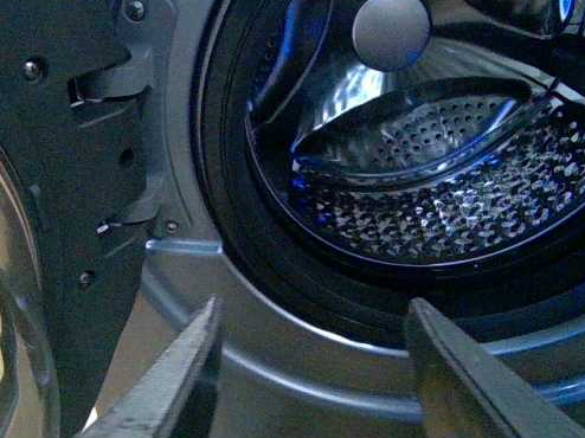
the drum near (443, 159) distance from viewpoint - 80 cm
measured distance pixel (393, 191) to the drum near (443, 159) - 10 cm
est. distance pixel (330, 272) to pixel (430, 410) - 34 cm
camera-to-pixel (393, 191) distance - 81 cm
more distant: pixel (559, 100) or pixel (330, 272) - Pixel (559, 100)
